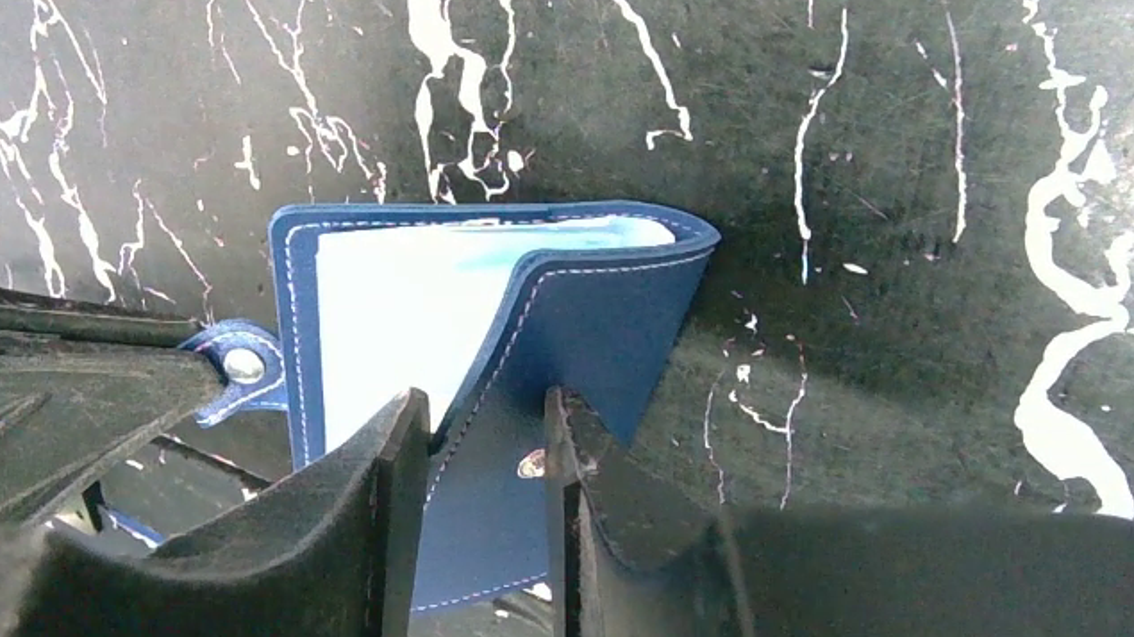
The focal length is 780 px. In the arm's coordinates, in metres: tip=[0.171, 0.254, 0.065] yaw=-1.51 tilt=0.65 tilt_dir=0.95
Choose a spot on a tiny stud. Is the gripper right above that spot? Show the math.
Tiny stud: at (531, 459)
Spot straight below the gripper: (483, 404)
Offset right in the image: about 0.006 m
Offset up in the image: about -0.016 m
Image right, in the arm's axes = (cos(yaw), sin(yaw)) = (cos(-1.51), sin(-1.51)) = (0.061, -0.998)
Image up, in the arm's axes = (-sin(yaw), cos(yaw)) = (0.998, 0.061)
Move = offset right * image right + offset up * image up = 0.006 * (0.061, -0.998) + (-0.016) * (0.998, 0.061) = (-0.016, -0.007) m
New position = tip + move = (0.171, 0.254) + (-0.016, -0.007) = (0.155, 0.247) m
Length of the move = sqrt((-0.016)^2 + (-0.007)^2) = 0.017 m
Lined up (within 0.02 m)? 0.017 < 0.02, so yes
